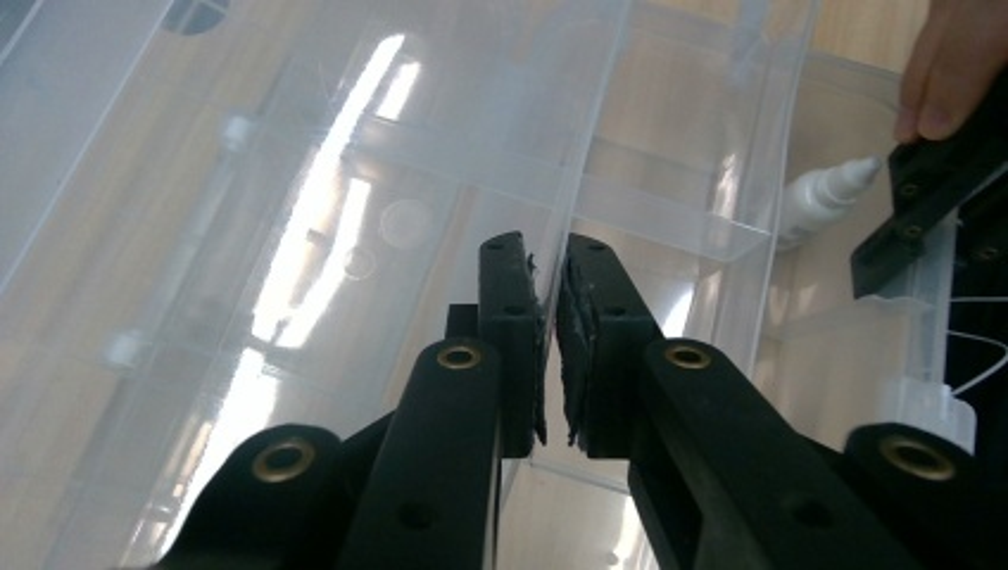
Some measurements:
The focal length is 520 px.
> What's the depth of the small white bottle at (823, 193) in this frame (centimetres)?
The distance from the camera to the small white bottle at (823, 193) comes out to 25 centimetres.
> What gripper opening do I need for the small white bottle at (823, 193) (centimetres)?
The estimated width of the small white bottle at (823, 193) is 3 centimetres.
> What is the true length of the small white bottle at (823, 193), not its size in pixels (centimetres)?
The span of the small white bottle at (823, 193) along its longest direction is 6 centimetres.
